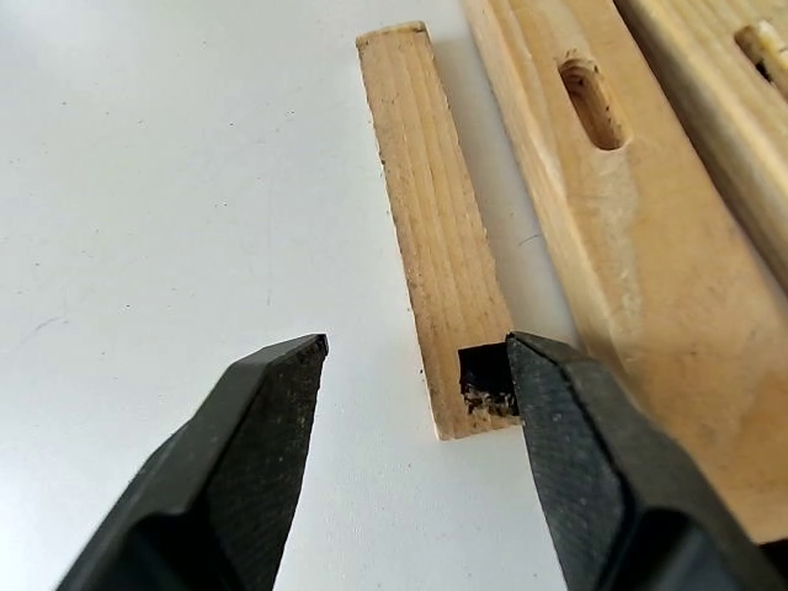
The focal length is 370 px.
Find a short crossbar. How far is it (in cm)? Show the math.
Position in the image: (431, 233)
Edge pixels: (397, 238), (482, 220)
Size in the image = √((482 - 397)² + (238 - 220)²) = 87 px
Physical size ≈ 2.7 cm
Depth = focal length · physical size / size in the image = 370 · 2.7 / 87 = 11.5 cm
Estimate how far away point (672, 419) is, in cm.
8.0
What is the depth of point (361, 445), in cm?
10.5
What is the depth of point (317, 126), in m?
0.142
